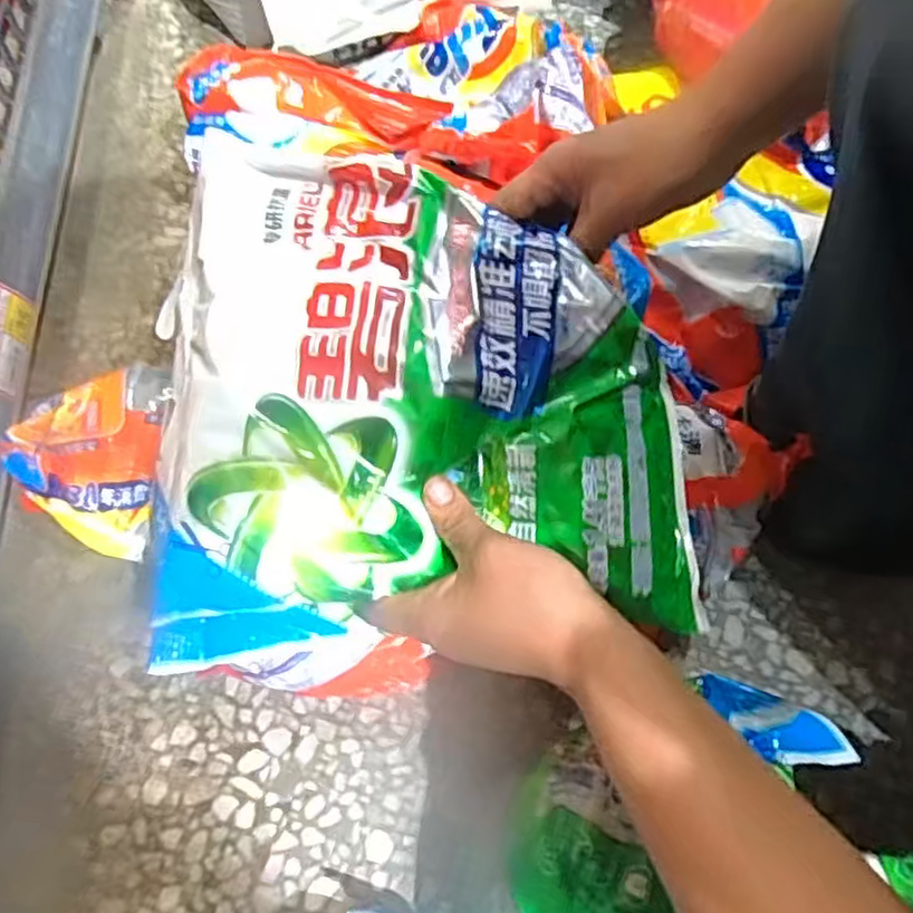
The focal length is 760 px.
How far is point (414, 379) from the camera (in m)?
0.348
